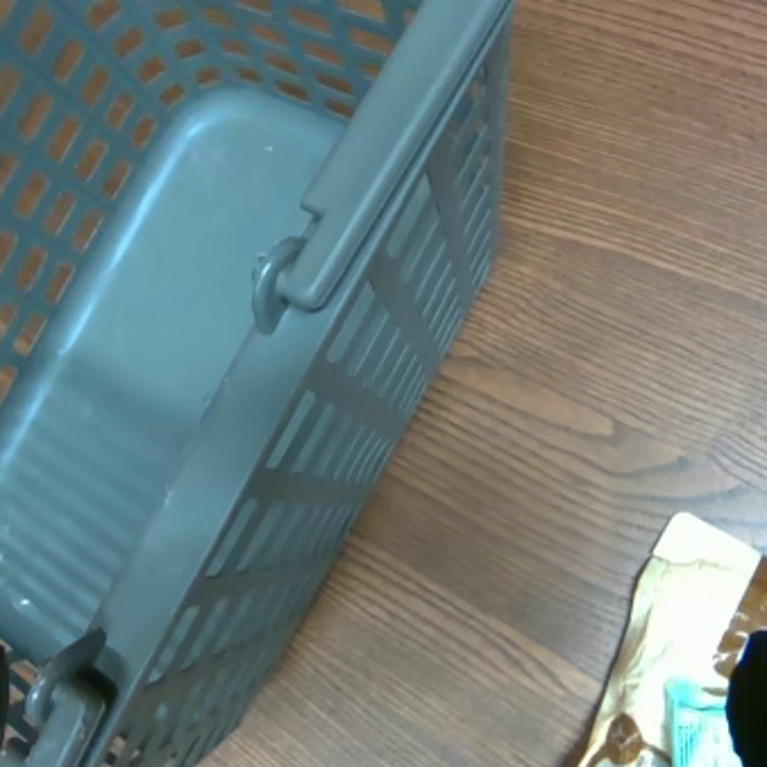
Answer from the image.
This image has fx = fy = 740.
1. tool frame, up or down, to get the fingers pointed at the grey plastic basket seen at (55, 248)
down
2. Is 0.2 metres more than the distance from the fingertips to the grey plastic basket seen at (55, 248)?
no
